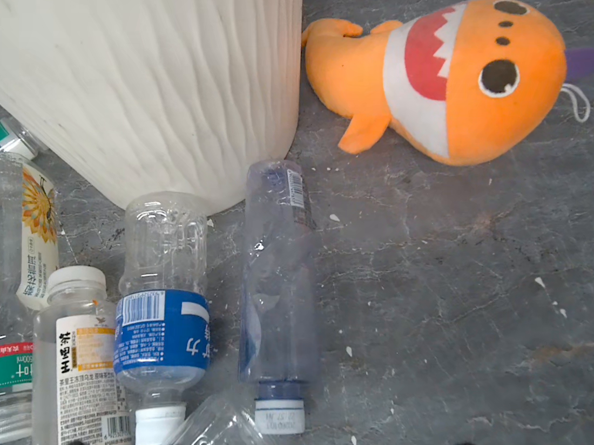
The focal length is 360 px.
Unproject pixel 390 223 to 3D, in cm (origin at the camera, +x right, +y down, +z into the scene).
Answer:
(7.7, 0.2, 31.2)

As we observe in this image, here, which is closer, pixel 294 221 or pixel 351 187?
pixel 294 221

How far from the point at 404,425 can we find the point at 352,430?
35 millimetres

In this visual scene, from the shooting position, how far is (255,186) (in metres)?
0.278

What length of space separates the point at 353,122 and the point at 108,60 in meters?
0.204

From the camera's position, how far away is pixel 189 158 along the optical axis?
0.248 metres

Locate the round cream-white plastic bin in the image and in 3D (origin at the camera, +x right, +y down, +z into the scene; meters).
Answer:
[125, 56], at (-0.081, -0.072, 0.171)

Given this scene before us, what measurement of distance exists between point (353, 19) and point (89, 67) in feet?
1.065

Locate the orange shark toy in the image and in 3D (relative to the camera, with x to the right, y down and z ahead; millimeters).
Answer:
[467,111], at (114, -69, 261)

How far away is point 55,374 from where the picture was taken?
0.214 m

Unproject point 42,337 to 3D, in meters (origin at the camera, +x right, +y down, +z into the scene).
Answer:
(-0.171, 0.073, 0.227)

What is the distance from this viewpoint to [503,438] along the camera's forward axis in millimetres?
242

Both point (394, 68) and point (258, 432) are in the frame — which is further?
point (394, 68)

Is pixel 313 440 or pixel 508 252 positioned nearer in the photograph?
pixel 313 440

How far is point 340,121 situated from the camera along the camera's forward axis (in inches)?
14.20

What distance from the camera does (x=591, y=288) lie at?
0.282m

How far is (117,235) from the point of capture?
1.054ft

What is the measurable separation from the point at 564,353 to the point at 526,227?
0.092 m

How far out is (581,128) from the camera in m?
0.342
